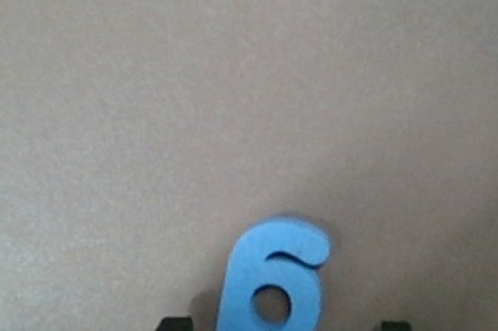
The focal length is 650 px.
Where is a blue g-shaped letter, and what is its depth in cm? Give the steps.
Position in the image: (280, 251)
Endpoints: (225, 276), (320, 296)
Apparent size = √((320 − 225)² + (296 − 276)²) = 97 px
True size ≈ 2.3 cm
Distance = focal length × true size / apparent size = 650 × 2.3 / 97 = 15.4 cm
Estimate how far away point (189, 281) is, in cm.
15.9
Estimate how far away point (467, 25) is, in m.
0.15
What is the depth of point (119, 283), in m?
0.16
